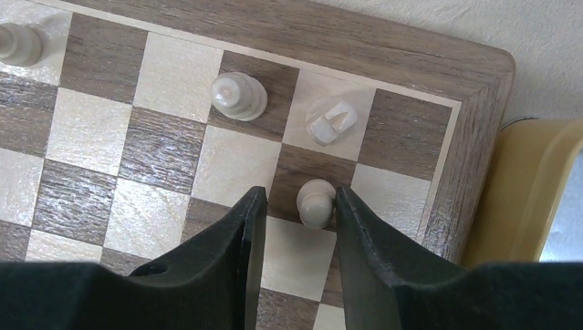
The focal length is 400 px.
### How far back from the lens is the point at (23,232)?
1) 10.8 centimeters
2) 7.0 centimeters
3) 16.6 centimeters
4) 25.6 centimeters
3

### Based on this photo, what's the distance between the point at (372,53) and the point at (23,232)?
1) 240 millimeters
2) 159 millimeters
2

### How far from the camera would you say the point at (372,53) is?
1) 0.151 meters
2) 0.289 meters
1

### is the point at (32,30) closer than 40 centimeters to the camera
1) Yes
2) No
1

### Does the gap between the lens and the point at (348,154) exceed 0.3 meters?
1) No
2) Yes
1

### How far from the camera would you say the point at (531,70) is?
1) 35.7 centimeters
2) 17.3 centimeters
2

